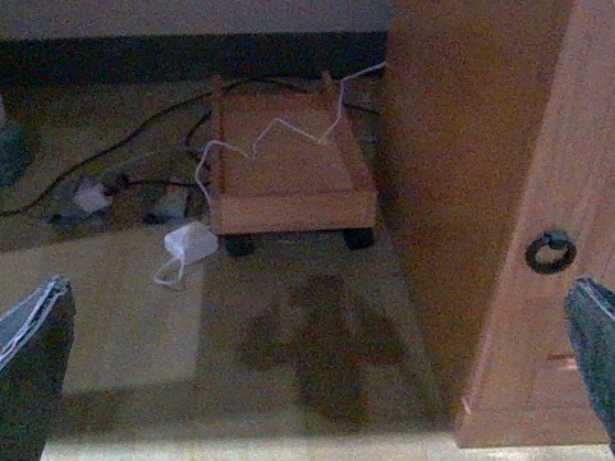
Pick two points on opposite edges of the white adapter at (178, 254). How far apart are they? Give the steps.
Real size ≈ 11.6 cm
Edge pixels: (154, 280), (206, 226)
Size in the image = √((206 - 154)² + (280 - 226)²) = 75 px
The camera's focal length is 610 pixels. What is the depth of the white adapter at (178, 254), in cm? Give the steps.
Distance from the camera = focal length · real size / size in the image = 610 · 11.6 / 75 = 94.3 cm
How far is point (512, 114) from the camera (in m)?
0.50
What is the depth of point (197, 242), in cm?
94.0
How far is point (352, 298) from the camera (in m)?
0.86
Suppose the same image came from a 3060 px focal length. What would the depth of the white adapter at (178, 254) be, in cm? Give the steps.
Distance from the camera = focal length · real size / size in the image = 3060 · 11.6 / 75 = 473.3 cm
